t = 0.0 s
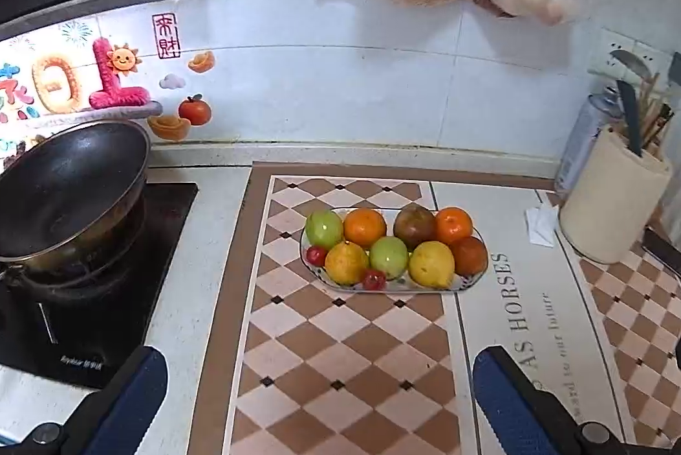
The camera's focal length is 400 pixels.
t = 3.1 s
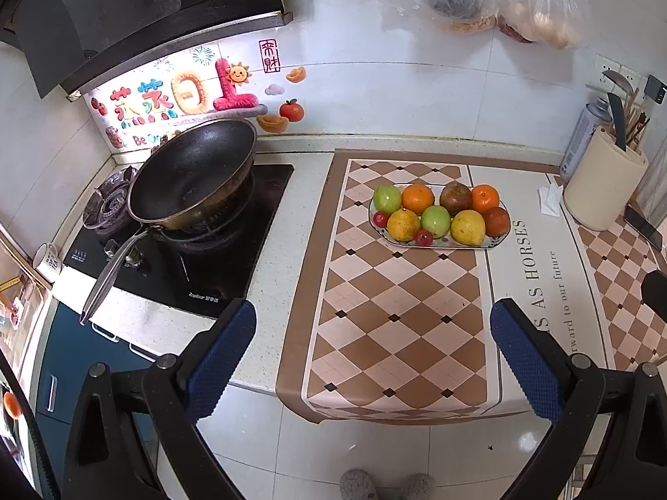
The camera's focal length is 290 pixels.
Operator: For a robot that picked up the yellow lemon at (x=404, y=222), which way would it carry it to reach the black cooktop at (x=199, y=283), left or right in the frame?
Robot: Left
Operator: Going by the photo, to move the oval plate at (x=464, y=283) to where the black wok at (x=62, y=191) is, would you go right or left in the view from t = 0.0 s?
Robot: Left
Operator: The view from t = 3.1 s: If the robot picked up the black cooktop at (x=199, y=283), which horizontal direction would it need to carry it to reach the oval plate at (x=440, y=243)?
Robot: Right
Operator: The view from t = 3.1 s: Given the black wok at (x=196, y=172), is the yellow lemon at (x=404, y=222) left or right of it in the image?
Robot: Right
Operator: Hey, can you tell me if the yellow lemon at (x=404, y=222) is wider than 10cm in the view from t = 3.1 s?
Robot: No
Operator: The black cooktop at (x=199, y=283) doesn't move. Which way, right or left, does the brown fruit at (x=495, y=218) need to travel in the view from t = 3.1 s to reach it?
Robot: Left
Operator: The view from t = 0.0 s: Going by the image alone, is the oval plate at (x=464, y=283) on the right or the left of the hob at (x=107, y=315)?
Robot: Right
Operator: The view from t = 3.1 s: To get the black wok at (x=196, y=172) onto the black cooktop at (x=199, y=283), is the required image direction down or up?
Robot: Down
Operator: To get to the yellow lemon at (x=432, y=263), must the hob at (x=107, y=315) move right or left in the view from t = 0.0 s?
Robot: Right
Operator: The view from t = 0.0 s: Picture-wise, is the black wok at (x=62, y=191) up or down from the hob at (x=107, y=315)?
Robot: Up
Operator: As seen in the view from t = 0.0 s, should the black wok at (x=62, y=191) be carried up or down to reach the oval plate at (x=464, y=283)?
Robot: Down
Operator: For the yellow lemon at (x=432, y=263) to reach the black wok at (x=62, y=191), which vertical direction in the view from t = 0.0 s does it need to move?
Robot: Up
